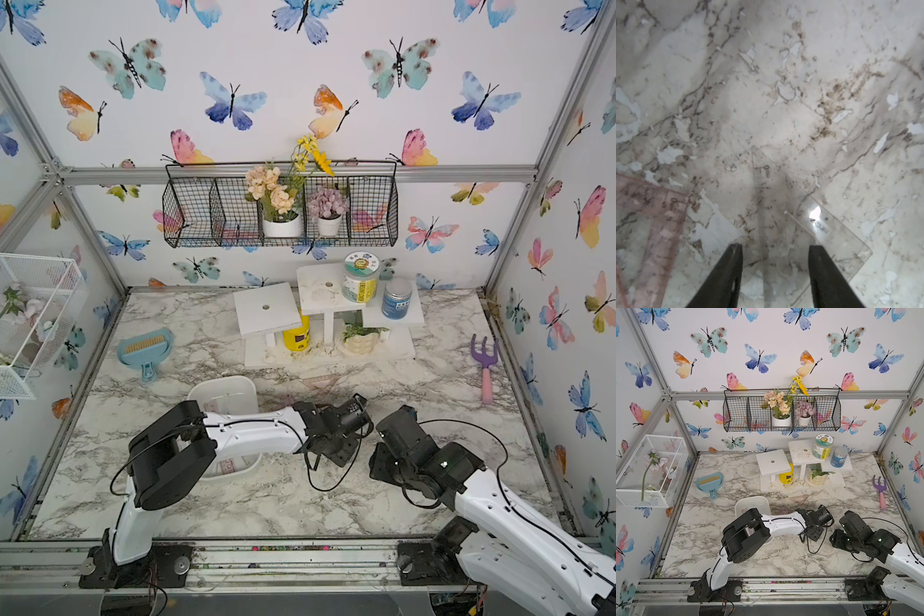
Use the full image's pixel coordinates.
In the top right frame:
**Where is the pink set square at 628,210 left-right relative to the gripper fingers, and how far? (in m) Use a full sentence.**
The TCP must translate sideways to align with the pink set square at 628,210, by 0.078 metres to the left.

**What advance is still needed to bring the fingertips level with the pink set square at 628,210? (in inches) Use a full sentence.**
Measured along the approach axis, the fingertips are short of the pink set square at 628,210 by 0.4 inches.

